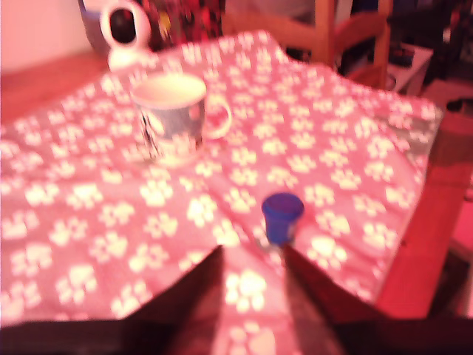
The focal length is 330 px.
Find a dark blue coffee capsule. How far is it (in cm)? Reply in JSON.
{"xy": [283, 216], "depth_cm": 27.2}
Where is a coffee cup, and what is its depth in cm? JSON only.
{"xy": [171, 117], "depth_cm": 34.8}
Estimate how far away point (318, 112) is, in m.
0.496
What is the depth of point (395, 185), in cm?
36.4
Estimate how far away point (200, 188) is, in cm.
34.8
